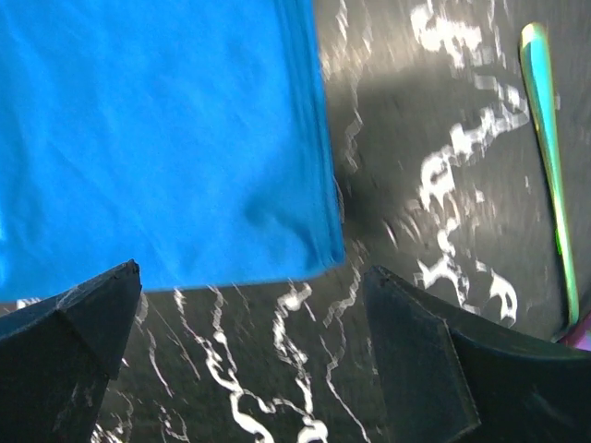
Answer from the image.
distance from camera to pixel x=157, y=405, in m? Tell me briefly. The range from the camera to pixel x=157, y=405 is 0.286 m.
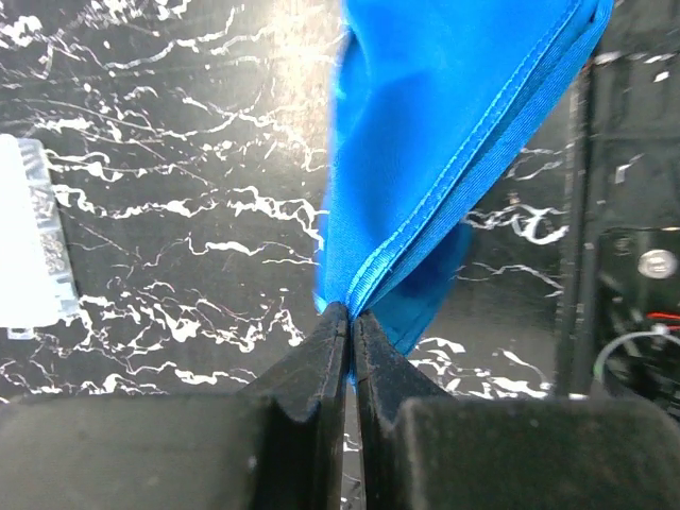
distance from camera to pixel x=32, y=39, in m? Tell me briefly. The range from the camera to pixel x=32, y=39 is 0.481 m.
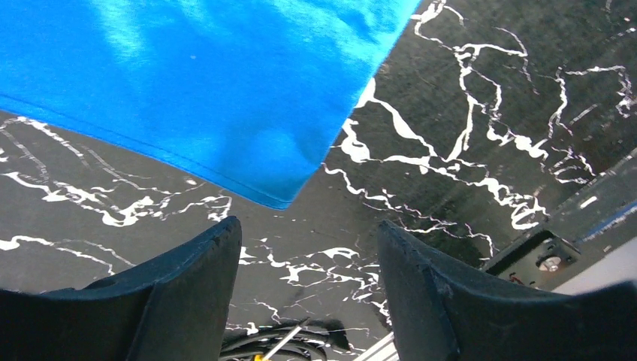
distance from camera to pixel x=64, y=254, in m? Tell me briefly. The range from the camera to pixel x=64, y=254 is 0.190 m.
